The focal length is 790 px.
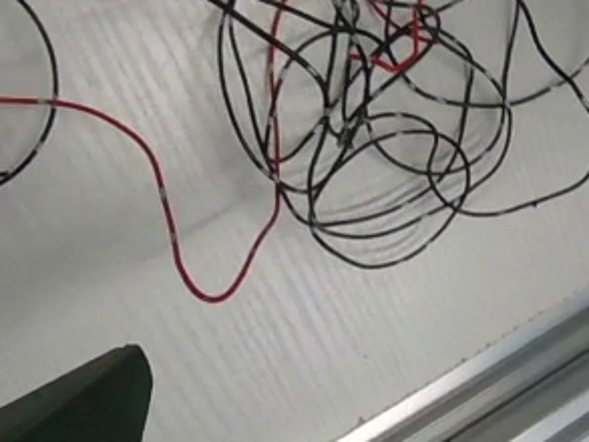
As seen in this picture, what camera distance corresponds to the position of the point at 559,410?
30.5 centimetres

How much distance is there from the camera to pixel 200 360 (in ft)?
0.836

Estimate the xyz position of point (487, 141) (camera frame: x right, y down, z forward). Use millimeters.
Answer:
(69, -28, 279)

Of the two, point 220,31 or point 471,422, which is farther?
point 471,422

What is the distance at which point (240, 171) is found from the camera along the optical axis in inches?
9.90

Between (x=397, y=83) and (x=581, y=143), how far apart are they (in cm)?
8.1

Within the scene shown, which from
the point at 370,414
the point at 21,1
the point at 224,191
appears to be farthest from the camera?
the point at 370,414

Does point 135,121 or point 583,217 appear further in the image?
point 583,217

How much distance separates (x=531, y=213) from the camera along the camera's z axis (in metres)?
0.289

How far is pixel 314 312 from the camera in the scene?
0.871ft

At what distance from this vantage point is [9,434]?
10.1 cm

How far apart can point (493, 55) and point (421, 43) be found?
0.029m

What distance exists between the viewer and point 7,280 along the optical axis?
0.233m

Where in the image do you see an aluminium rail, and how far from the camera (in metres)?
[577,382], 0.307 metres

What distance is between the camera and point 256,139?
0.825 feet

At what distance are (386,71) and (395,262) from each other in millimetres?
64

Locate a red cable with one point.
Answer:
(216, 296)

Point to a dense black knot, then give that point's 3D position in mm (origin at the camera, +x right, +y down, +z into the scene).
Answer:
[378,101], at (28, -39, 264)

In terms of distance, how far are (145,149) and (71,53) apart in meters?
0.033

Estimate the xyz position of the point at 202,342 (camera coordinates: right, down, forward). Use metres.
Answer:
(-0.029, 0.039, 0.254)
